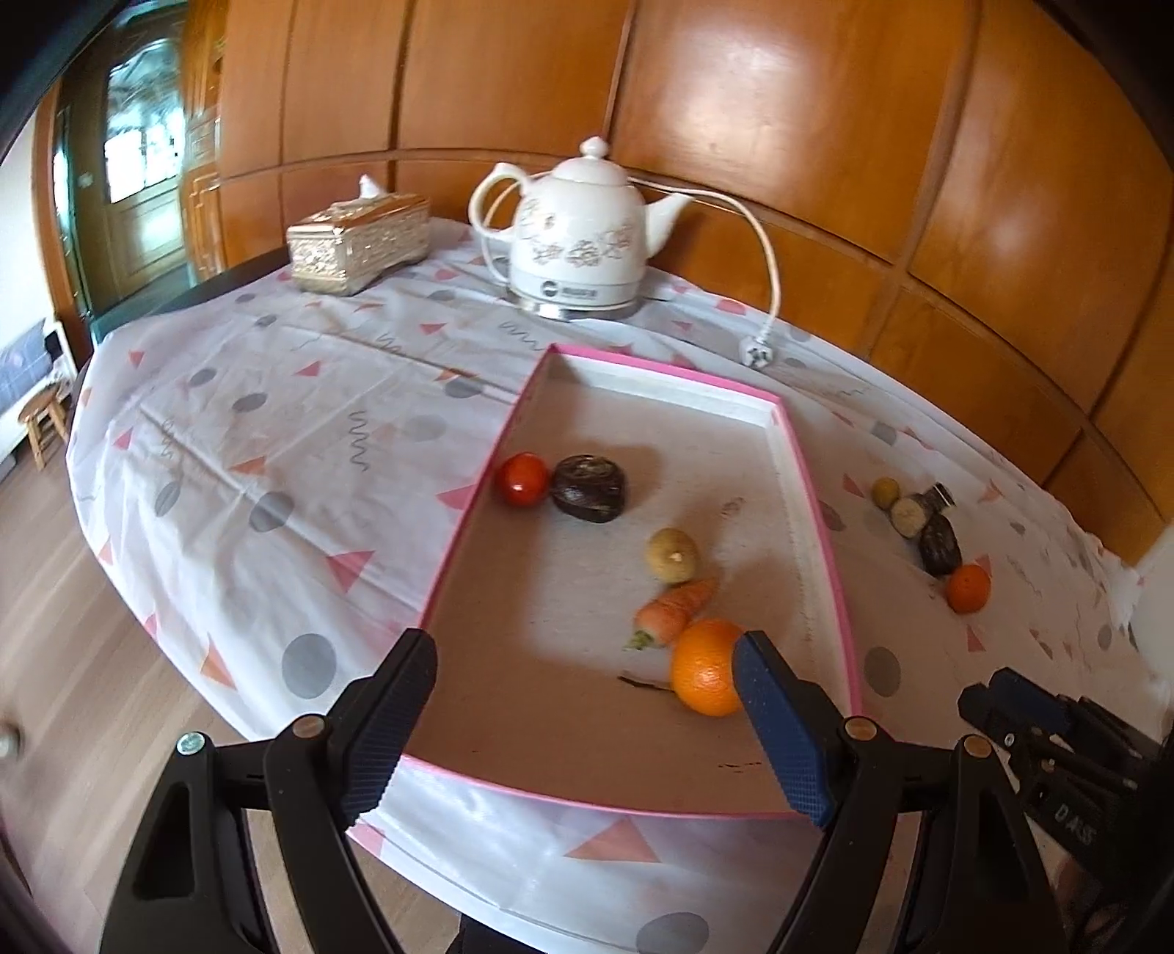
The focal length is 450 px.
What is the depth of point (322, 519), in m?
0.221
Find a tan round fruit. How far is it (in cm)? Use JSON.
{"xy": [670, 551], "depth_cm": 21.3}
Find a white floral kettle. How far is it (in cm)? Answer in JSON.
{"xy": [580, 236], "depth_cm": 37.5}
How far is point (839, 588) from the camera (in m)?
0.204
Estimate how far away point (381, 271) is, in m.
0.468
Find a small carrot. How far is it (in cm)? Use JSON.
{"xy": [662, 621], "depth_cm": 18.8}
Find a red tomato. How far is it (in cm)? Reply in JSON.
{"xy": [523, 478], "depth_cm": 23.0}
